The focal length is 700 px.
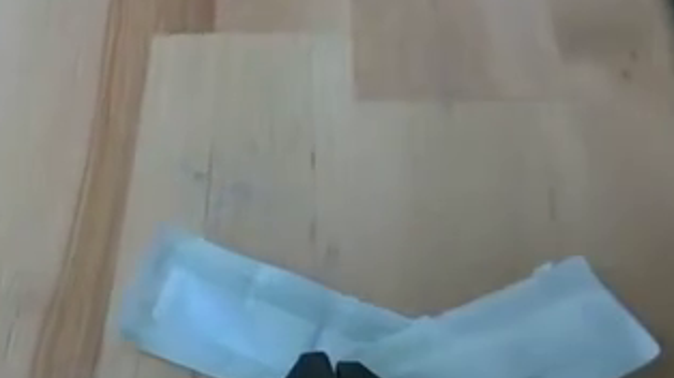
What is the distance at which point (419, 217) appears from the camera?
0.146 metres

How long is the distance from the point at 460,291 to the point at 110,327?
0.068m

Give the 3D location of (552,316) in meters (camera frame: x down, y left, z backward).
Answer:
(0.024, -0.040, -0.132)

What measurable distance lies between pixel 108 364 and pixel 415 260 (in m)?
0.063

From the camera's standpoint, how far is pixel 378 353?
0.415 feet

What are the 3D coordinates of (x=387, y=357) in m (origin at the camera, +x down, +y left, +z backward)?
(0.031, -0.009, -0.126)

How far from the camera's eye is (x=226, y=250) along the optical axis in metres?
0.137

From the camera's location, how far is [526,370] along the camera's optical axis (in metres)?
0.126

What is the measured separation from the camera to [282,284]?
0.439 feet

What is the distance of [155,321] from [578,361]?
0.079m

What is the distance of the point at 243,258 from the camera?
137 millimetres

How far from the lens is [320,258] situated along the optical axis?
0.138 m

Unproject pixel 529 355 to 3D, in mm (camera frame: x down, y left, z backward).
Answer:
(31, -35, -127)

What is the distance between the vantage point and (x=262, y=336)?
0.419ft

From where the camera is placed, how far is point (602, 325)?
13.1 cm
